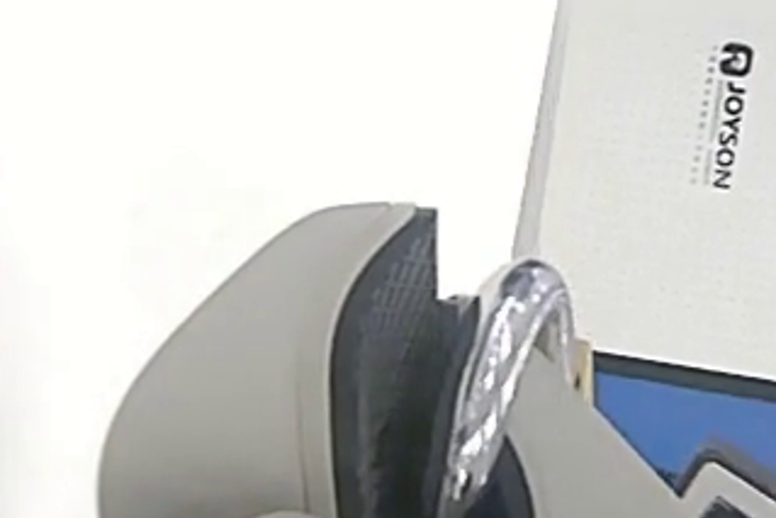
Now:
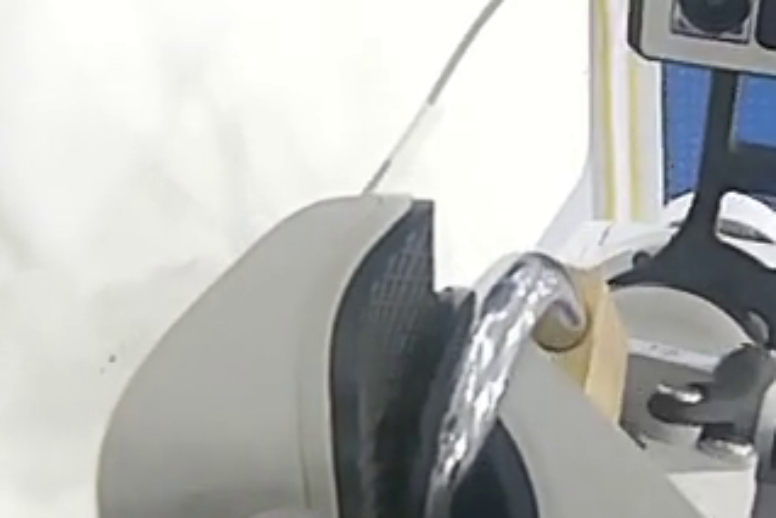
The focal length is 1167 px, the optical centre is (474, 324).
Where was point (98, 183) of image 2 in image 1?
out of view
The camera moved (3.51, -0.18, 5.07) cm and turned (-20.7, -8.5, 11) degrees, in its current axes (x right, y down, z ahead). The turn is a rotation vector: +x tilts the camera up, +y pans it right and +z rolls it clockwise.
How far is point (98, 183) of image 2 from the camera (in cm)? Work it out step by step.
In image 1: out of view, so can't triangulate
Estimated depth: about 29.5 cm
